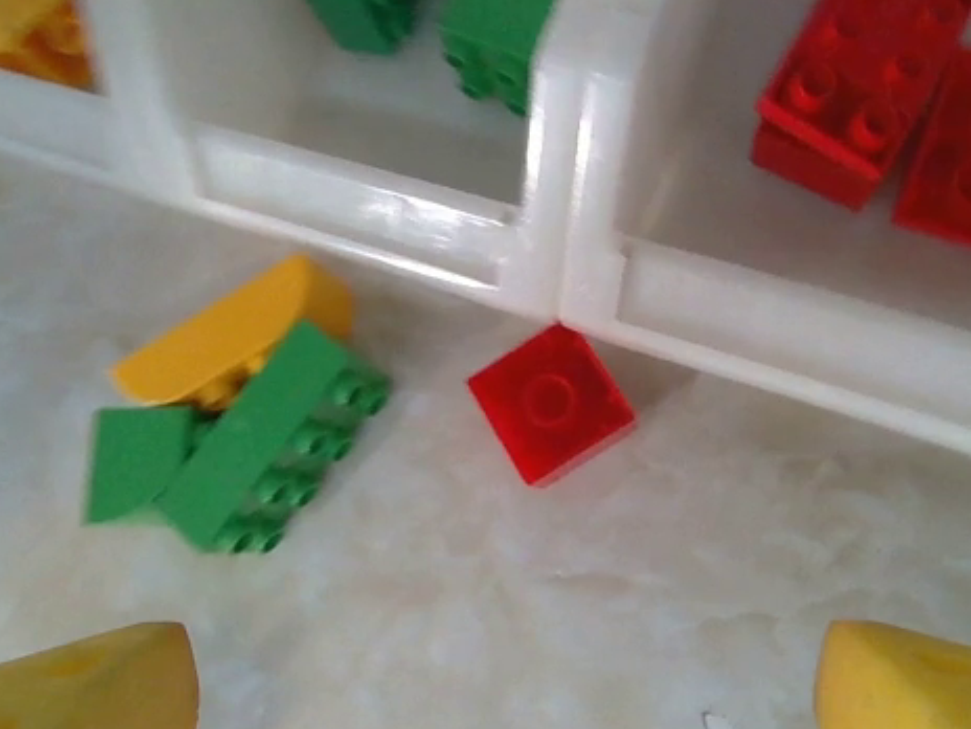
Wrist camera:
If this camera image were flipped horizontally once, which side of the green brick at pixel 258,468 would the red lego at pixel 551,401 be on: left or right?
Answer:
Left.
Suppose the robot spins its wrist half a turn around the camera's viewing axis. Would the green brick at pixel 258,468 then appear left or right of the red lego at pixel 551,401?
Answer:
Right.
